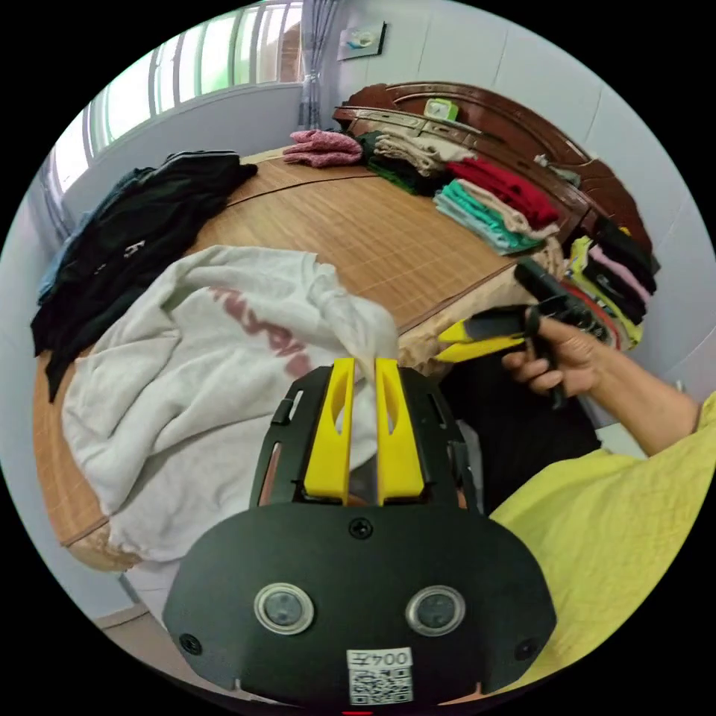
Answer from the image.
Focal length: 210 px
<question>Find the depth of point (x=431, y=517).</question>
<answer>About 4.8 centimeters.</answer>
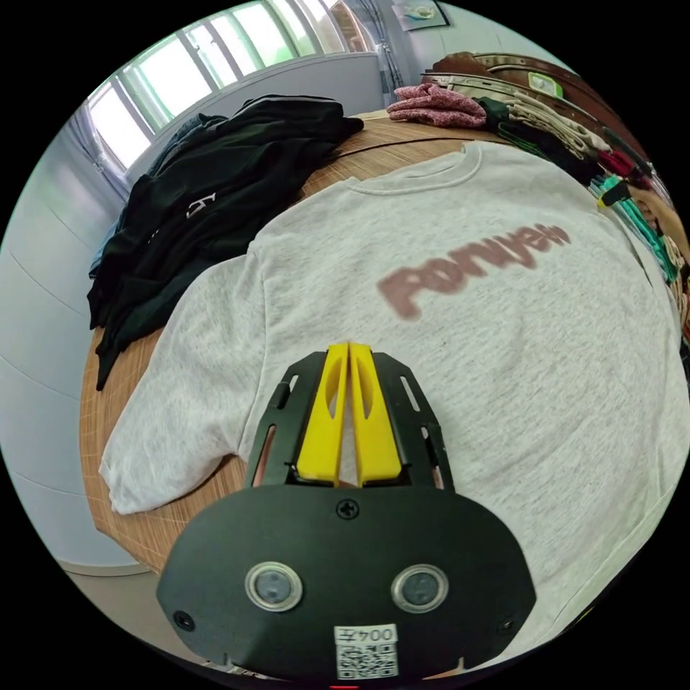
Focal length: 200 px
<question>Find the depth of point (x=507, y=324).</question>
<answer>About 18.3 centimeters.</answer>
